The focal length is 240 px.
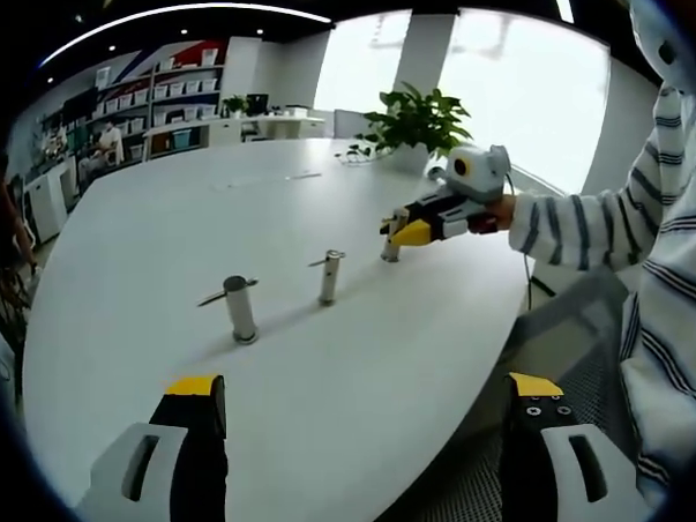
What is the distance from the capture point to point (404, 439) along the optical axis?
15.2cm

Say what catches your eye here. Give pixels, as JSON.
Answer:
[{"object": "striped sleeve", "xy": [598, 221]}]

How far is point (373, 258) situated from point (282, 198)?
0.246 m

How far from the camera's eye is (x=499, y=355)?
232 millimetres

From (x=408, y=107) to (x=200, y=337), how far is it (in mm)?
954

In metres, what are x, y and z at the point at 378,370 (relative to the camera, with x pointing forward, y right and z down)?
(0.205, 0.027, 0.098)

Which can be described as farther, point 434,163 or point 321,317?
point 434,163

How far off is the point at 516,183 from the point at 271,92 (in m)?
5.123

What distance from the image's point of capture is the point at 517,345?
275mm

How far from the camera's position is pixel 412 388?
0.192 m

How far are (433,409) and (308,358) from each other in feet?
0.396

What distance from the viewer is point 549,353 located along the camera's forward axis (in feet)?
0.701

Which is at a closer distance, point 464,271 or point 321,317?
point 321,317

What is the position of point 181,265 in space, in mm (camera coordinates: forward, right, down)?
(268, -219, 3)

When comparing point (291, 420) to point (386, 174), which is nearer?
point (291, 420)

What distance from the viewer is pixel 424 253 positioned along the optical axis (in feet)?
1.269

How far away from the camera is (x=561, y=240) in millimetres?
247

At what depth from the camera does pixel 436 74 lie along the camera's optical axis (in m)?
1.998
